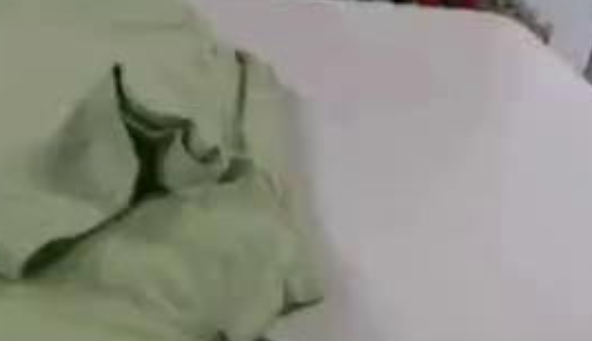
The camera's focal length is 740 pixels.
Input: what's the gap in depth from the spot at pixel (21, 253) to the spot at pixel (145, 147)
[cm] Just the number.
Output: 4.4
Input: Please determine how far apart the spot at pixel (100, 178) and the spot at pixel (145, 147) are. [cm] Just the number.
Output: 2.2
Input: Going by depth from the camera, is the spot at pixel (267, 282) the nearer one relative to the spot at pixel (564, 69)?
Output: yes
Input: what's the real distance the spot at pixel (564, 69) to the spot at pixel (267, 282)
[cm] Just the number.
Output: 35.8
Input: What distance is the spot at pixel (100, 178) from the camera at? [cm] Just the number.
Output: 28.4
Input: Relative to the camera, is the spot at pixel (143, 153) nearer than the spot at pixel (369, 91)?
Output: yes
